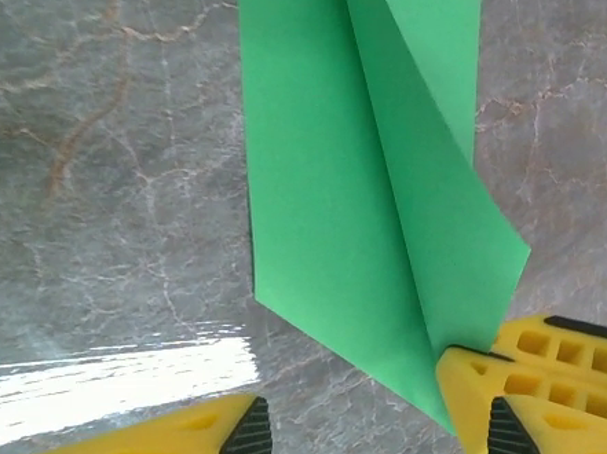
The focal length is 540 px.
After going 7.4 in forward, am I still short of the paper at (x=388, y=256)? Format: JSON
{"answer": false}
